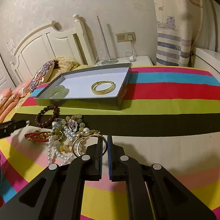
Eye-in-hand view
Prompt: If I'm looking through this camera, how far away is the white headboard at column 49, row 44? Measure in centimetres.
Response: about 87.2 centimeters

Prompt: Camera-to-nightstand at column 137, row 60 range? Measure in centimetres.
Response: about 79.0 centimeters

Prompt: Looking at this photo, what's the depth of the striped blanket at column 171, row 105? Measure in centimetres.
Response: about 18.1 centimeters

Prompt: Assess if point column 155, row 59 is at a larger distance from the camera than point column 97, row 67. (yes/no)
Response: yes

